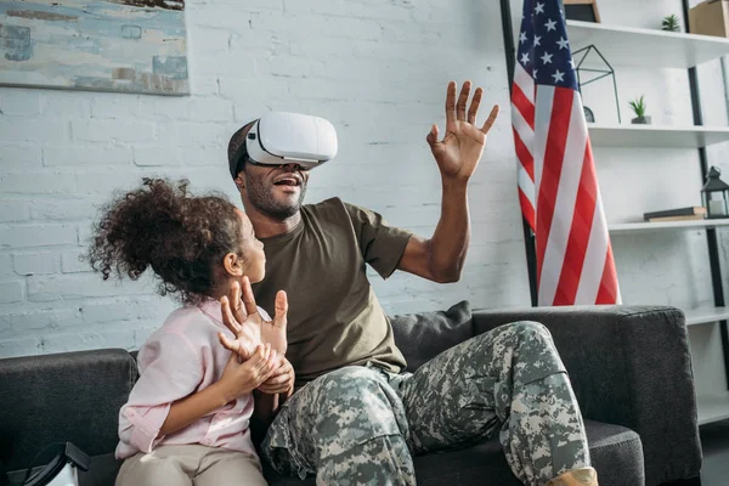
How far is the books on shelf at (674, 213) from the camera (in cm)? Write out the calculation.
Edges: (643, 217), (705, 212)
True size ≈ 25.2 cm
Apparent size = √((705 - 643)² + (217 - 212)²) = 62 px
Focal length ≈ 740 px
Depth = focal length · true size / apparent size = 740 · 25.2 / 62 = 300.8 cm
